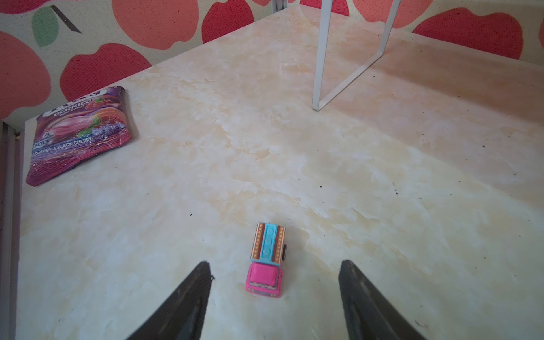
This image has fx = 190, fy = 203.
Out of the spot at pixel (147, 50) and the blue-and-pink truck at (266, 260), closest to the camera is the blue-and-pink truck at (266, 260).
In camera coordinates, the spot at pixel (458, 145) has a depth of 24 cm.
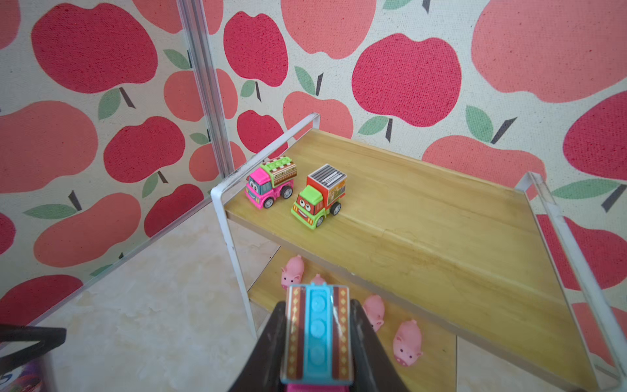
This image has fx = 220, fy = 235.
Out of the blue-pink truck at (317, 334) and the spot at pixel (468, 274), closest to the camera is the blue-pink truck at (317, 334).
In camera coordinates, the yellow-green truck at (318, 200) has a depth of 19 cm.
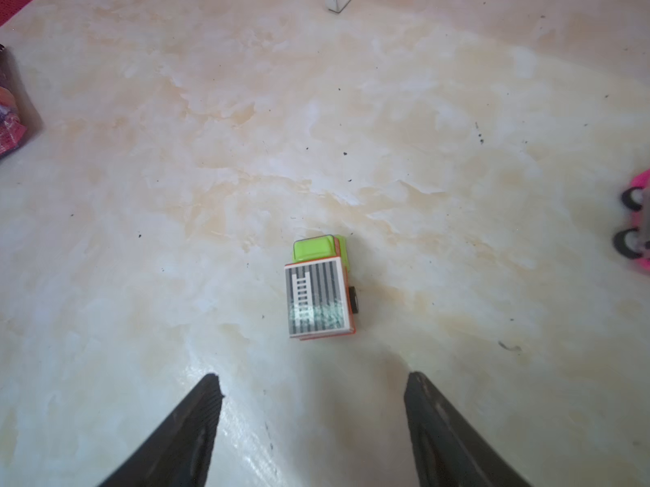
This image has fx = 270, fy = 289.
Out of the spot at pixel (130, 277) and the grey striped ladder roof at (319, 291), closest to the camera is the grey striped ladder roof at (319, 291).
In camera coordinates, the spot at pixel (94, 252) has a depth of 18 cm.
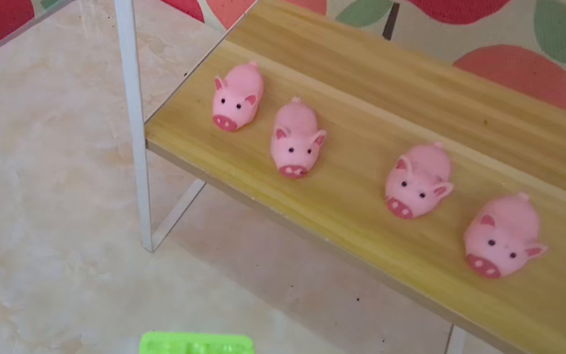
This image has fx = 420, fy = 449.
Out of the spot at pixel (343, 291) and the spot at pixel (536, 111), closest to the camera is the spot at pixel (536, 111).
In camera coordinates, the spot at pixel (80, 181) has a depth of 43 cm.
